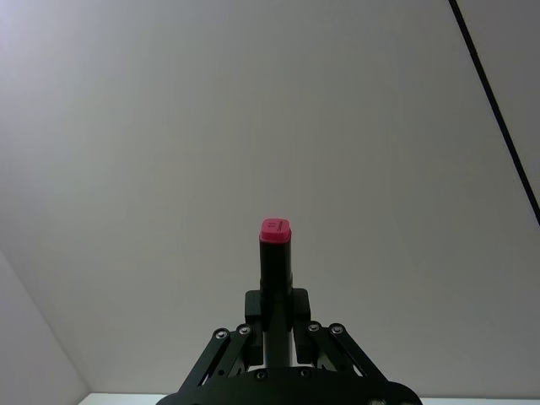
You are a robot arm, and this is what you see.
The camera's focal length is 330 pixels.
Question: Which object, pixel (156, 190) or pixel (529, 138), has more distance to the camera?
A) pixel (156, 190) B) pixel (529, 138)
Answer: A) pixel (156, 190)

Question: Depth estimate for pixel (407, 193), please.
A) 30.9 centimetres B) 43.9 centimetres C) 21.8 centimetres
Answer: A) 30.9 centimetres

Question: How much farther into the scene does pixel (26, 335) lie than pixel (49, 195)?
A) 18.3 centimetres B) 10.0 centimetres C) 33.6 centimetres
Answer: B) 10.0 centimetres

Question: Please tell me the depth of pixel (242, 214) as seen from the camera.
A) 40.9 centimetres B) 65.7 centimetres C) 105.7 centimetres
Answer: A) 40.9 centimetres

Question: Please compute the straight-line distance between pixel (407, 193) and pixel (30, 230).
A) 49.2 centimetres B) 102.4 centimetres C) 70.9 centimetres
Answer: C) 70.9 centimetres

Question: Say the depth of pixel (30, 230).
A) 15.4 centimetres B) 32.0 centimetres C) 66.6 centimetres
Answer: C) 66.6 centimetres

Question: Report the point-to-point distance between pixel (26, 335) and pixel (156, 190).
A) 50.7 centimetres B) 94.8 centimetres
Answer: A) 50.7 centimetres

